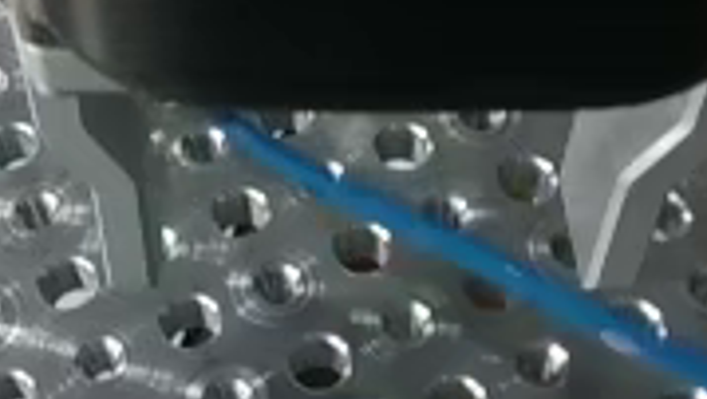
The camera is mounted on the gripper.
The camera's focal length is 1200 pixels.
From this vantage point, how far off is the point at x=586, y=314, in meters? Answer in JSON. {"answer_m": 0.177}
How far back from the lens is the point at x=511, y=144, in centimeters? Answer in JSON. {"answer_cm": 19.2}
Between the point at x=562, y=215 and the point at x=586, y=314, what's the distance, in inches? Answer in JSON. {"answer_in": 0.7}
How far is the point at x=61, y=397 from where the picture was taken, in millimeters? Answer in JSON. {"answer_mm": 169}
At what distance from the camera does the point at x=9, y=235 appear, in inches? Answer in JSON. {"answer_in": 7.2}
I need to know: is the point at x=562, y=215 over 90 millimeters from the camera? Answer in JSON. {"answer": true}
